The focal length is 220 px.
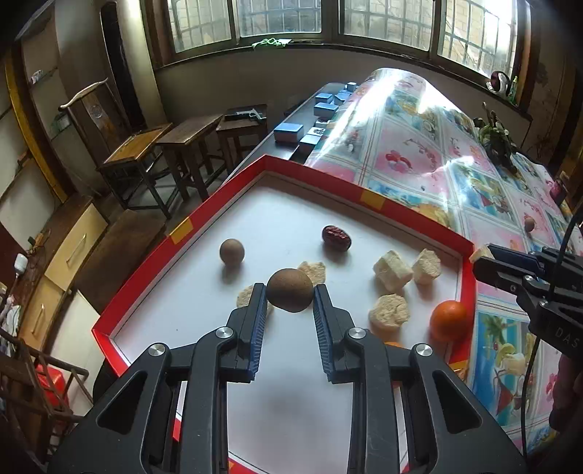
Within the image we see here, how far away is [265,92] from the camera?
48.32 inches

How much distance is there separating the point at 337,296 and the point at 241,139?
4.945ft

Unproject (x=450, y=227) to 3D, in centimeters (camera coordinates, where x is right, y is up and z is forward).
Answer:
(20.2, 1.4, 22.7)

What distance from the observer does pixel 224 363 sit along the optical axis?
0.067 meters

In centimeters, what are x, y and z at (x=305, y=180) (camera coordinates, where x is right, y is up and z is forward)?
(1.9, 6.6, 25.0)

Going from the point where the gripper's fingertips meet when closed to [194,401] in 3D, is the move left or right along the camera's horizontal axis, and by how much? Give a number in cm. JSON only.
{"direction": "left", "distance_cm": 2.5}

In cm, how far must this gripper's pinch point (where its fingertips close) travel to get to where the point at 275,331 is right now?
4.2

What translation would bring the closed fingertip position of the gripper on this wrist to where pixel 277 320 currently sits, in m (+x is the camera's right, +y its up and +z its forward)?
(-0.008, -0.026, 0.029)

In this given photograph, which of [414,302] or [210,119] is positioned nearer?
[414,302]

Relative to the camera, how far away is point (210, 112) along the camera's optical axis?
142.8cm

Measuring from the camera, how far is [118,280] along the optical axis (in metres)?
0.519

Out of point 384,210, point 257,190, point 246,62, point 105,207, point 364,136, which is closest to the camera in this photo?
point 384,210

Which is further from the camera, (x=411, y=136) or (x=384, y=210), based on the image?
(x=411, y=136)

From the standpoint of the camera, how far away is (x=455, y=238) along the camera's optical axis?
0.186 m

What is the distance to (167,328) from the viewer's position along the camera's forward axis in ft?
0.497

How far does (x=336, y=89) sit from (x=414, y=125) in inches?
12.59

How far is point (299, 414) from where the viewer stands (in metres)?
0.117

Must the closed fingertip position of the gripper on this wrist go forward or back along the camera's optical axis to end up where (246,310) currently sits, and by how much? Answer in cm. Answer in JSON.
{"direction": "back", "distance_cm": 3.6}

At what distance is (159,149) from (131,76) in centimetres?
65.2

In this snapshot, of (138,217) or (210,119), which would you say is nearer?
(138,217)

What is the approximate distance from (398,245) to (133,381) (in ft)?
0.748

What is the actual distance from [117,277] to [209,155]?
1.170 m

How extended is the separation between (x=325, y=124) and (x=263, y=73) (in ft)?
3.815

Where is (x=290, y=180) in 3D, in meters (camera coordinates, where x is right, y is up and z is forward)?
(0.002, 0.068, 0.259)

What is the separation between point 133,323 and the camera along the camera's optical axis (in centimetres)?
15.0

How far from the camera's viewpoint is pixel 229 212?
0.229 m

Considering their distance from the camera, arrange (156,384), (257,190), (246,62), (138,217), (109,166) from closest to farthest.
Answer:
1. (156,384)
2. (257,190)
3. (138,217)
4. (109,166)
5. (246,62)
